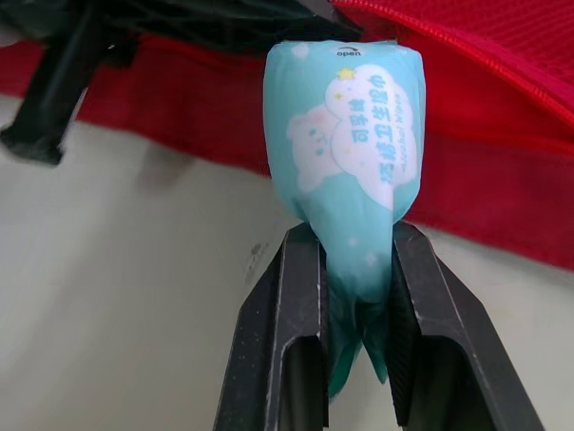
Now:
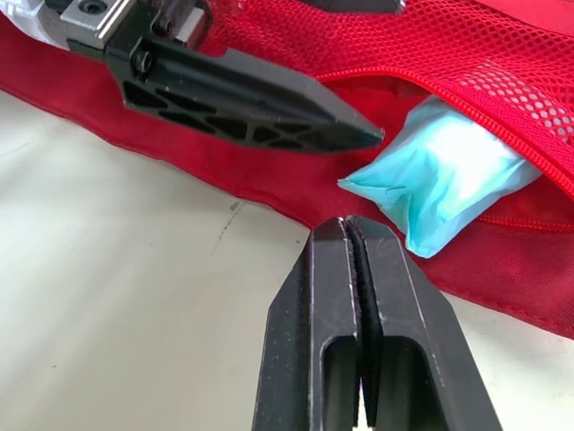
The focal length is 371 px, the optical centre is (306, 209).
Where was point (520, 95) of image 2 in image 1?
moved
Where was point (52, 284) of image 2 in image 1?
[39, 380]
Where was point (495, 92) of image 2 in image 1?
moved
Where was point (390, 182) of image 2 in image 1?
moved
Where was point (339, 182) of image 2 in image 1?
moved
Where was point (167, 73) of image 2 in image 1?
moved
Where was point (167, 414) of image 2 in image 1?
out of view
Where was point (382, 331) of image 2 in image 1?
on the gripper
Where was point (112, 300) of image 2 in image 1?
[111, 391]
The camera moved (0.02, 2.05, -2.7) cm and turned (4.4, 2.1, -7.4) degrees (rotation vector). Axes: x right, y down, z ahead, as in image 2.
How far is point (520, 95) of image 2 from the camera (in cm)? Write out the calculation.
Same point in image 1: it moved, so can't triangulate
Depth by eye ≈ 13.3 cm
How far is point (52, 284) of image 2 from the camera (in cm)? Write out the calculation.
Same point in image 1: (39, 380)
Lens distortion: small
Without the rotation = (39, 380) rotated by (-4.4, -2.1, 7.4) degrees = (-16, 382)
Disparity in y = 382 − 284 = 98 px
Pixels from centre = 382 − 209 = 173 px
Depth = (focal length × move down − pixels from centre × move ahead) / disparity = (371 × 2.05 − 173 × (-2.7)) / 98 = (760.55 − (-467.1)) / 98 = 1227.65 / 98 = 12.5 cm
